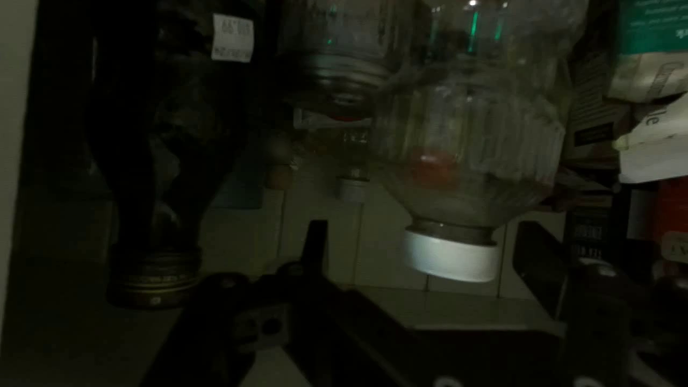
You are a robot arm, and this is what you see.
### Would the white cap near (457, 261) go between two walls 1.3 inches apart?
Yes

